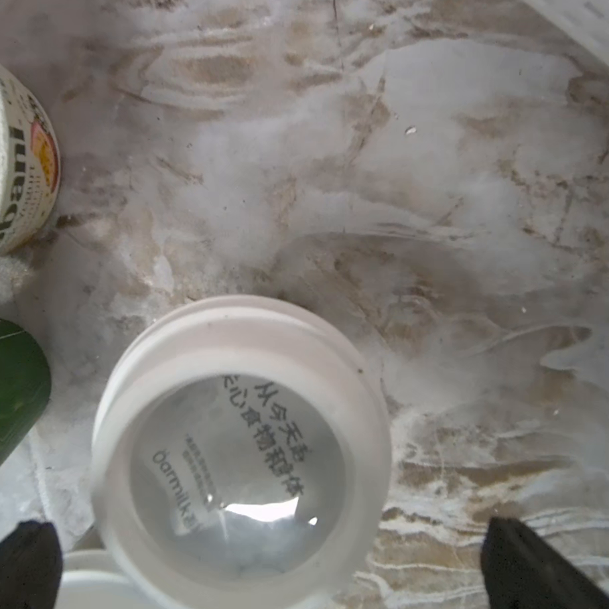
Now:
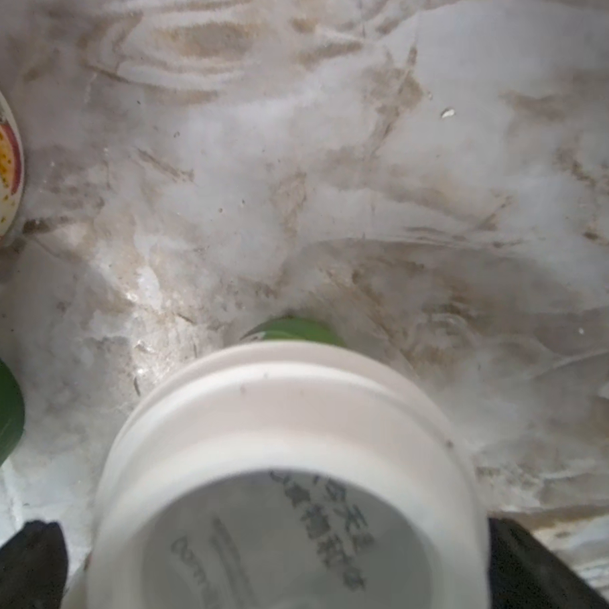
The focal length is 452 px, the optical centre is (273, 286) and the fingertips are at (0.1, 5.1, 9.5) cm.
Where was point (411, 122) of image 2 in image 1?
[381, 138]
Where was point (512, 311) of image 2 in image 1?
[466, 293]
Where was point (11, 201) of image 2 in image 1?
[50, 199]
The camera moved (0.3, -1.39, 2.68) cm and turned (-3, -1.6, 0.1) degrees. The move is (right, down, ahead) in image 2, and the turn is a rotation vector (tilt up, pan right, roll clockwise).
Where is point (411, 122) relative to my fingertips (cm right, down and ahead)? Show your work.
In image 1: (381, 138)
Lens distortion: small
Corrected for the turn = (381, 138) rotated by (3, 1.6, -0.1) degrees = (396, 110)
Parallax in x = 396 - 411 = -15 px
Pixels from centre = 396 - 273 = 123 px
Depth = (focal length × move right - pixels from centre × move ahead) / parallax = (452 × 0.3 - 123 × 2.68) / (-15) = (135.6 - 329.64) / (-15) = -194.04 / (-15) = 12.9 cm
Right of the camera ≈ 4.0 cm
Down from the camera ≈ -4.4 cm
Offset = (right, down, depth) - fingertips = (4.0, -4.4, 12.9) - (0.1, 5.1, 9.5) = (3.9, -9.5, 3.4) cm
Between the fingers? no
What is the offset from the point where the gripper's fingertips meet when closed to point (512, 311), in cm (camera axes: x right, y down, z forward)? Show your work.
In image 1: (466, 293)
Lens distortion: small
Corrected for the turn = (466, 293) rotated by (3, 1.6, -0.1) degrees = (481, 269)
Parallax in y = 269 - 311 = -42 px
Pixels from centre = 269 - 286 = -17 px
Depth = (focal length × move down - pixels from centre × move ahead) / parallax = (452 × (-1.39) - (-17) × 2.68) / (-42) = (-628.28 - (-45.56)) / (-42) = -582.72 / (-42) = 13.9 cm
Right of the camera = (x - centre x) × depth / focal length = (512 - 273) × 13.9 / 452 = 7.3 cm
Down from the camera = (y - centre y) × depth / focal length = (311 - 286) × 13.9 / 452 = 0.8 cm
Offset = (right, down, depth) - fingertips = (7.3, 0.8, 13.9) - (0.1, 5.1, 9.5) = (7.2, -4.3, 4.4) cm
Between the fingers? no
